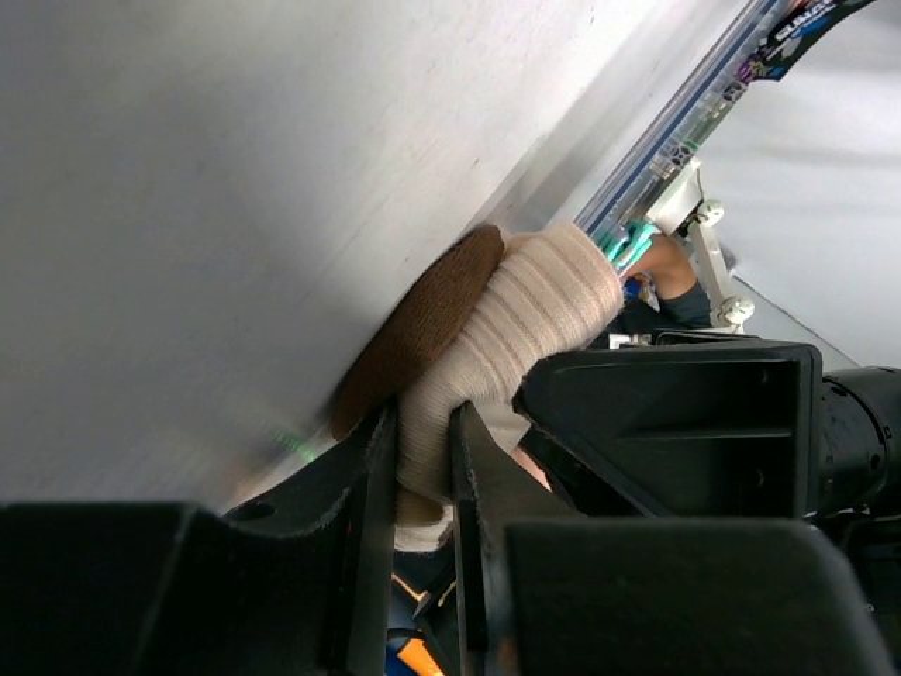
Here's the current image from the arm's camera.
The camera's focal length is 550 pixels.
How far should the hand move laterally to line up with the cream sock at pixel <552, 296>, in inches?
That's 1.3 inches right.
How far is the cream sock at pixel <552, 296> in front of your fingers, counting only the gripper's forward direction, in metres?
Close to 0.020 metres.
